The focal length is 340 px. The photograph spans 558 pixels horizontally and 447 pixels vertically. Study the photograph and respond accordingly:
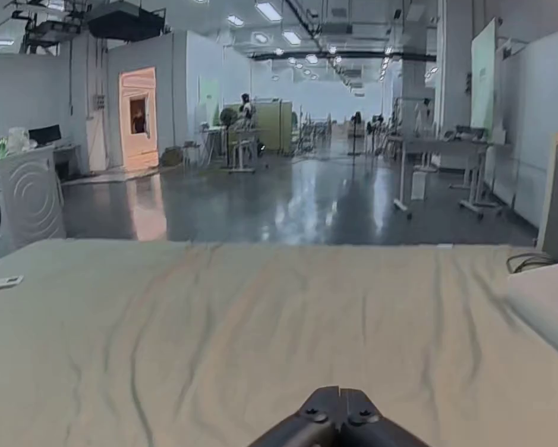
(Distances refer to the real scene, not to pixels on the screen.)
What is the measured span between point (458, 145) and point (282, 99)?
482.4 centimetres

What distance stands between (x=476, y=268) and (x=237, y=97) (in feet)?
24.30

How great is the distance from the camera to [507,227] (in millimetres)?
2638

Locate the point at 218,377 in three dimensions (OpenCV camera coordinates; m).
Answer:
(-0.100, 0.233, 0.485)

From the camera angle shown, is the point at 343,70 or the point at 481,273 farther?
the point at 343,70

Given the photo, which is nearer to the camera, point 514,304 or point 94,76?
point 514,304

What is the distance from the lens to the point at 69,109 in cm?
655.2

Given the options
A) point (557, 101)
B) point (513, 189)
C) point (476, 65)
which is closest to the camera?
point (557, 101)

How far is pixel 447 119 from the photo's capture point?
515.4 centimetres

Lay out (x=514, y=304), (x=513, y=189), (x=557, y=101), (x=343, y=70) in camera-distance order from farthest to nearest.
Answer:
(x=343, y=70)
(x=513, y=189)
(x=557, y=101)
(x=514, y=304)

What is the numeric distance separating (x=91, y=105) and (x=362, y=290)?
802.3cm

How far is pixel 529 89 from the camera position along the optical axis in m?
2.55

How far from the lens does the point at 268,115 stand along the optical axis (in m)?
6.86

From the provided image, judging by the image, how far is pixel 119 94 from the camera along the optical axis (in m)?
7.00

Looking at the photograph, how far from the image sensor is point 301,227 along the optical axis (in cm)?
295.5

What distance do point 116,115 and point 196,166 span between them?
8.301 feet

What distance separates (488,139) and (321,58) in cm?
469.9

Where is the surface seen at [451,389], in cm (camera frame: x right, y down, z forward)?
(24.5, 24.2, 40.7)

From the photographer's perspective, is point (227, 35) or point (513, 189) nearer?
point (513, 189)

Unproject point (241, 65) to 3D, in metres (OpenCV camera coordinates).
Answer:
(-0.946, -3.591, 7.266)

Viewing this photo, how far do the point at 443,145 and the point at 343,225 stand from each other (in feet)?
4.06

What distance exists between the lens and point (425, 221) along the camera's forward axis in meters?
2.87

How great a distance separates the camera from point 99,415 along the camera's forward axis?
1.313ft
